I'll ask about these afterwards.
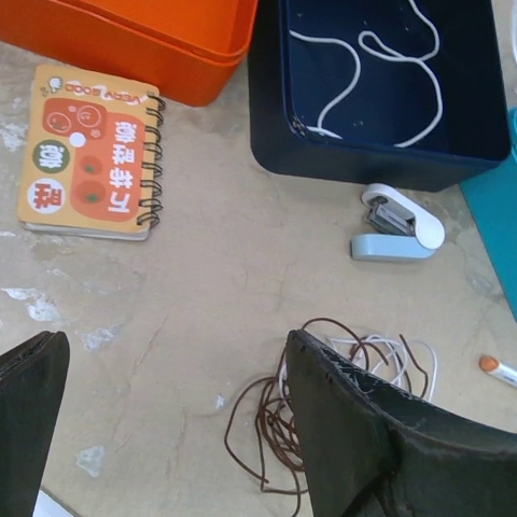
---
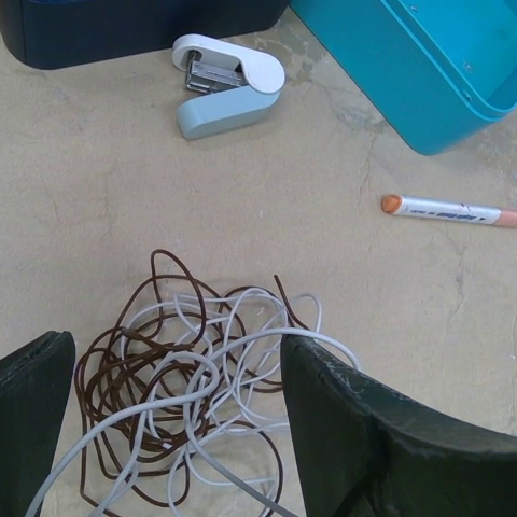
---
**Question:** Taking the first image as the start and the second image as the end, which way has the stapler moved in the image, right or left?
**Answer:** left

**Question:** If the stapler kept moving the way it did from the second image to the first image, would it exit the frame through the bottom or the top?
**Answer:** the bottom

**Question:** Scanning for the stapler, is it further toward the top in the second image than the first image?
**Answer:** yes

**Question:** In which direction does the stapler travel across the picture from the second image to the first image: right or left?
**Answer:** right

